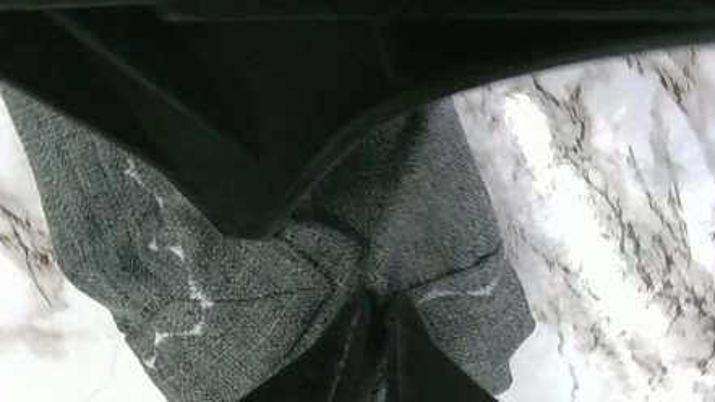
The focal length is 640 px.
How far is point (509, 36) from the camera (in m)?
0.06
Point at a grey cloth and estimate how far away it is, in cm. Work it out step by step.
Location: (213, 308)
Edge pixels: (55, 250), (509, 265)
Size in pixels = √((509 − 55)² + (265 − 250)²) = 454 px
True size ≈ 10.6 cm
Distance = focal length × true size / size in pixels = 640 × 10.6 / 454 = 14.9 cm
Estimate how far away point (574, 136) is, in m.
0.16
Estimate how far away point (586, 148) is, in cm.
15.9
